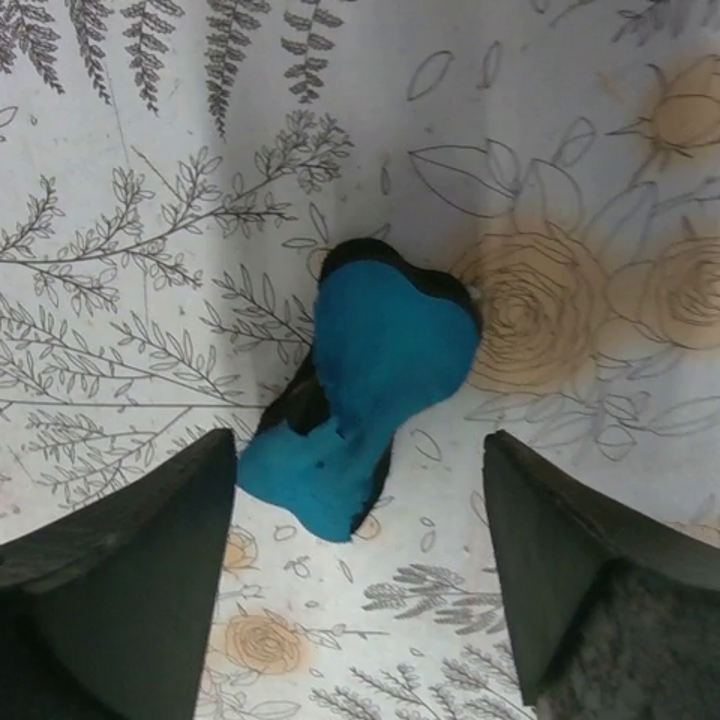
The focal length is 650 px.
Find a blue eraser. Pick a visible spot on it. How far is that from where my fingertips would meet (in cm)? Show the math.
Where the fingertips would meet: pixel (357, 443), depth ≈ 14.9 cm
Blue eraser: pixel (380, 345), depth ≈ 14.4 cm
Forward = object depth - fingertip depth = 14.4 - 14.9 = -0.5 cm
Right of the fingertips ≈ 0.5 cm
Down from the fingertips ≈ -2.2 cm
Total distance = √(forward² + right² + down²) = √((-0.5)² + 0.5² + (-2.2)²) = 2.3 cm
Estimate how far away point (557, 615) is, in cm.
9.3
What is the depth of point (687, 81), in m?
0.13
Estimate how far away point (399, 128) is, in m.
0.15
